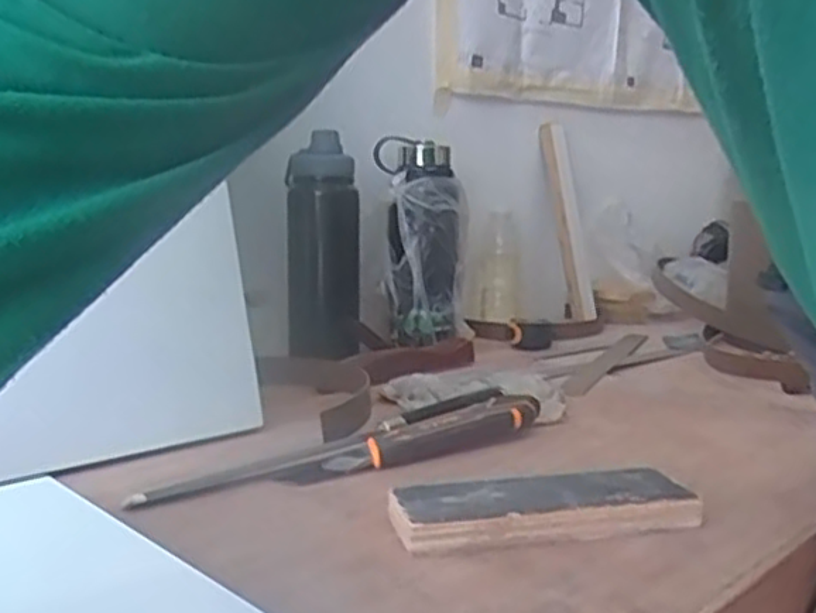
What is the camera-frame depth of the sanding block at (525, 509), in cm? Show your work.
Opposite edges: (391, 521), (698, 495)
Actual size across the view ≈ 18.1 cm
Size in the image = sqrt((698 - 391)^2 + (521 - 495)^2) = 308 px
Focal length ≈ 840 px
Distance from the camera = focal length * actual size / size in the image = 840 * 18.1 / 308 = 49.4 cm
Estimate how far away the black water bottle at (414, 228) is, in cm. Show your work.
Opposite edges: (416, 140), (434, 344)
Actual size across the view ≈ 24.4 cm
Size in the image = sqrt((434 - 416)^2 + (344 - 140)^2) = 205 px
Distance from the camera = focal length * actual size / size in the image = 840 * 24.4 / 205 = 100.0 cm
